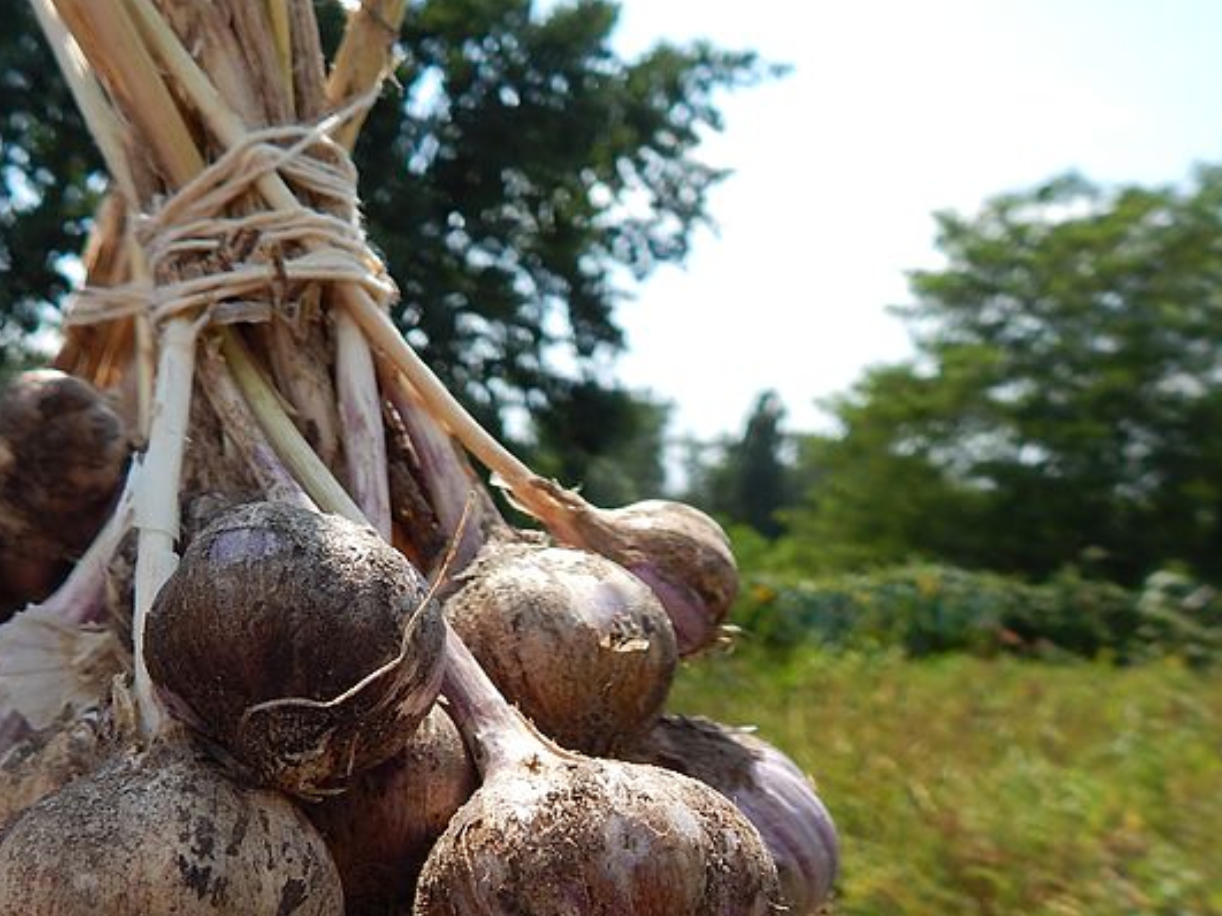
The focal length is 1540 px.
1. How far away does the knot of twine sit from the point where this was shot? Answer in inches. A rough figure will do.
9 inches
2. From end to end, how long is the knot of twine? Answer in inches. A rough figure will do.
2 inches
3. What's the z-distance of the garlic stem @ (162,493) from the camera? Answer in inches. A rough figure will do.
8 inches
